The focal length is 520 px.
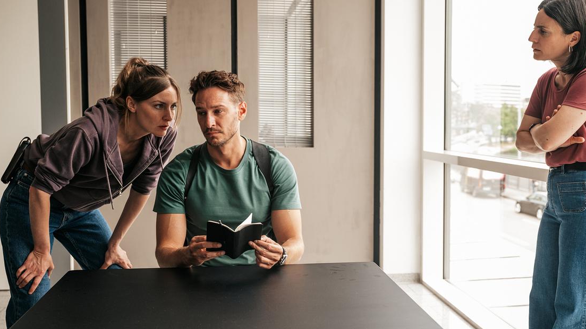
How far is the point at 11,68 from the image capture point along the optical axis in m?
3.72

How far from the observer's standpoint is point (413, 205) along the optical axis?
397cm

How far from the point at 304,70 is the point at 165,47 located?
3.43 feet

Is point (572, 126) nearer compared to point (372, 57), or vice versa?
point (572, 126)

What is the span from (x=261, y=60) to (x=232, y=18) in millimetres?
369

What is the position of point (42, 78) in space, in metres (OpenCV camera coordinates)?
(-1.78, -0.61, 3.74)

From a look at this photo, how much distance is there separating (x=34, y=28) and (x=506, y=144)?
3.27 m

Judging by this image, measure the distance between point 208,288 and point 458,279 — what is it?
2813mm

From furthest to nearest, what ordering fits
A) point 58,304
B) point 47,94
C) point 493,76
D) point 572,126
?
point 47,94
point 493,76
point 572,126
point 58,304

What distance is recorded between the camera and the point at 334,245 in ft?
13.3

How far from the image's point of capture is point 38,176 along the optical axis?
1847 mm

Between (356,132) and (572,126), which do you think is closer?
(572,126)

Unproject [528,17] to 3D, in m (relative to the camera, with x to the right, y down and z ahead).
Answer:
(1.25, -0.78, 2.76)

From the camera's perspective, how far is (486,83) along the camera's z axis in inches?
128

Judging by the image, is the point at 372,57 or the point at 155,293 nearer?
the point at 155,293

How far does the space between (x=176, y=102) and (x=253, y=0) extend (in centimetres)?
209

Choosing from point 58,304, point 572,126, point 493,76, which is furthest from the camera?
point 493,76

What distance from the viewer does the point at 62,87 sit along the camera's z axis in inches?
148

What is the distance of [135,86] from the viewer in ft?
6.50

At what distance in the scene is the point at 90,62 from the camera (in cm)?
377

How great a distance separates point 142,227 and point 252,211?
217 cm

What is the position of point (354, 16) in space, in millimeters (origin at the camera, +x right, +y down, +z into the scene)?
(463, -1110, 3927)

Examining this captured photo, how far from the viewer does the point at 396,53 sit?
388 cm
